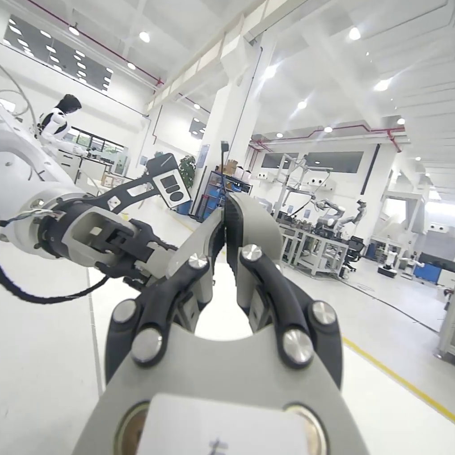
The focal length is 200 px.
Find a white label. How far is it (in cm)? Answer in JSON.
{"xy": [179, 425], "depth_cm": 4.4}
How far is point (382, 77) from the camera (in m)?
4.04
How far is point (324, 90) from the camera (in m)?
5.19
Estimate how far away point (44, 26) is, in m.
6.05
